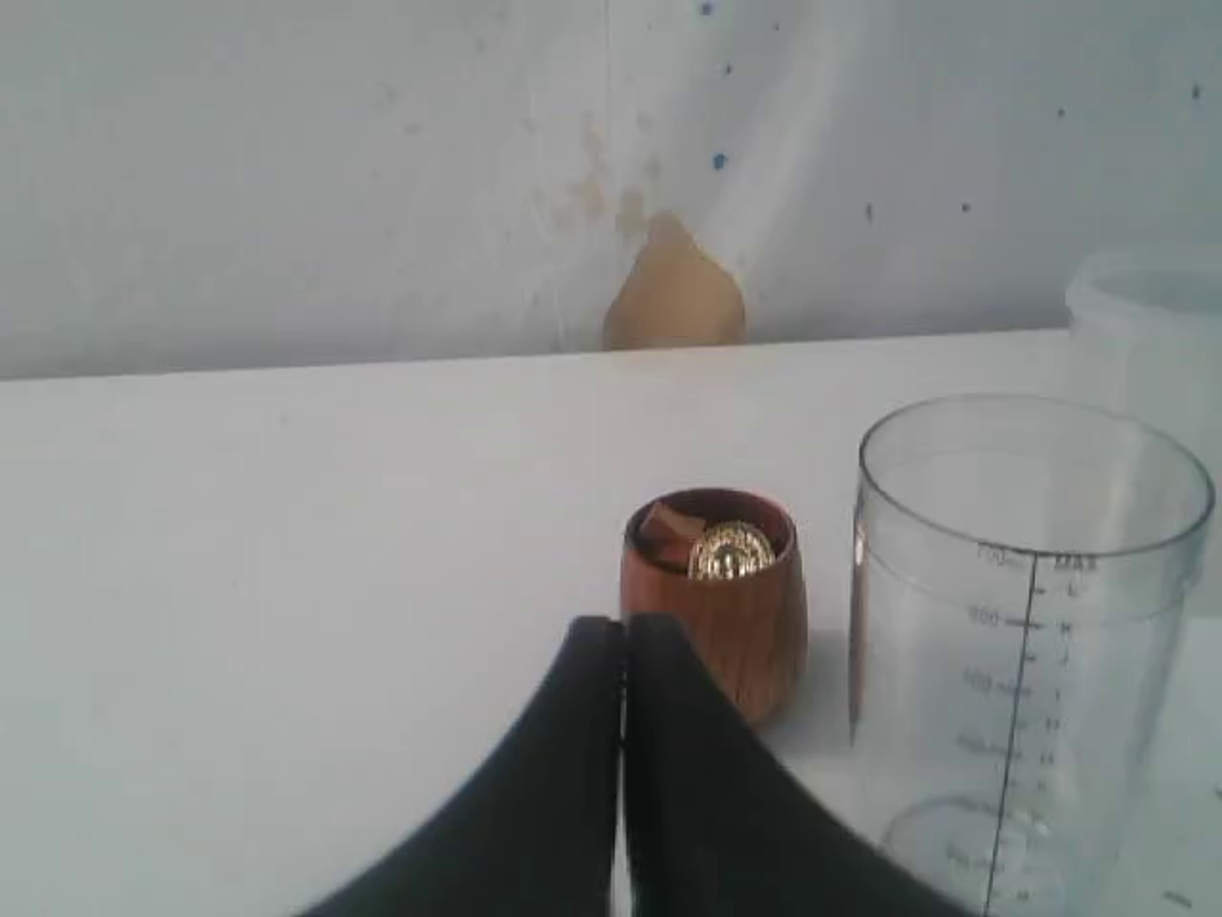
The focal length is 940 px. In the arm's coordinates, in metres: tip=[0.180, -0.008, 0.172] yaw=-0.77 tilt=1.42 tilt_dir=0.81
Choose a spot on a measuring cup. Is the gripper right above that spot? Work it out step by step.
Measuring cup: at (1026, 633)
Where the gripper would land: below the image
Gap right in the image ≈ 0.098 m
Gap up in the image ≈ 0.090 m
Image right, in the arm's axes = (cos(yaw), sin(yaw)) = (cos(-0.77), sin(-0.77)) = (0.718, -0.696)
Image up, in the arm's axes = (-sin(yaw), cos(yaw)) = (0.696, 0.718)
Move = gap right · image right + gap up · image up = 0.098 · (0.718, -0.696) + 0.090 · (0.696, 0.718) = (0.133, -0.004) m
Target = tip + move = (0.180, -0.008) + (0.133, -0.004) = (0.313, -0.012) m
Distance to move = √(0.133² + (-0.004)²) = 0.133 m
Lined up (within 0.02 m)? 0.133 ≥ 0.02, so no
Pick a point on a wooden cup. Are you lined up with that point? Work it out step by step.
Wooden cup: at (711, 604)
Where the gripper would land: below the image
Gap right in the image ≈ 0.029 m
Gap up in the image ≈ 0.174 m
Image right, in the arm's axes = (cos(yaw), sin(yaw)) = (cos(-0.77), sin(-0.77)) = (0.718, -0.696)
Image up, in the arm's axes = (-sin(yaw), cos(yaw)) = (0.696, 0.718)
Move = gap right · image right + gap up · image up = 0.029 · (0.718, -0.696) + 0.174 · (0.696, 0.718) = (0.142, 0.105) m
Target = tip + move = (0.180, -0.008) + (0.142, 0.105) = (0.322, 0.097) m
Distance to move = √(0.142² + 0.105²) = 0.177 m
Lined up (within 0.02 m)? 0.177 ≥ 0.02, so no
